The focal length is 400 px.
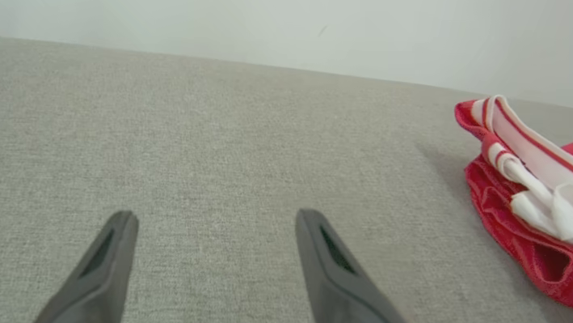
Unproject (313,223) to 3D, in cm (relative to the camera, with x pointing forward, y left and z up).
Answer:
(9.8, -0.6, -1.5)

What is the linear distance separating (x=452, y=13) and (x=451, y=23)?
0.056 ft

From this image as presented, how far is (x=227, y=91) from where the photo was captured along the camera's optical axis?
352 millimetres

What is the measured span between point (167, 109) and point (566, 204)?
0.252 metres

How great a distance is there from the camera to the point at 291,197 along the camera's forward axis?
249 millimetres

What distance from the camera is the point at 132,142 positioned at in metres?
0.252

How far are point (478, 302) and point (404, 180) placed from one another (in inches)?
3.66

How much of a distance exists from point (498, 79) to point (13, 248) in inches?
34.26

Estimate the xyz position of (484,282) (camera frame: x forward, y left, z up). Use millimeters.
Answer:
(247, -109, -68)

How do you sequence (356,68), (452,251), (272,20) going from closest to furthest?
(452,251)
(272,20)
(356,68)

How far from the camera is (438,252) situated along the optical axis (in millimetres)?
253

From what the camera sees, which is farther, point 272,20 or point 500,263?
point 272,20

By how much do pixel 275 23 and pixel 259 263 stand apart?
0.520 m

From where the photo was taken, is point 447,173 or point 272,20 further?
point 272,20

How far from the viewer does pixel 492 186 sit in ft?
0.944

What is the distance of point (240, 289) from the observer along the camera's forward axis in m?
0.189

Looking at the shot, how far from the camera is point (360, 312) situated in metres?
0.076

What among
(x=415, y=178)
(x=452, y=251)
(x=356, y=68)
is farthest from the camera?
(x=356, y=68)

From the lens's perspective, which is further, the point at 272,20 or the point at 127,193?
the point at 272,20

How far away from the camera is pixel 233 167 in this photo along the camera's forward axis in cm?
25.8

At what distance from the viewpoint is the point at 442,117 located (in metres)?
0.417

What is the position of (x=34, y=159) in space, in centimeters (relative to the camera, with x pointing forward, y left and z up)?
(21.3, 14.9, 0.1)
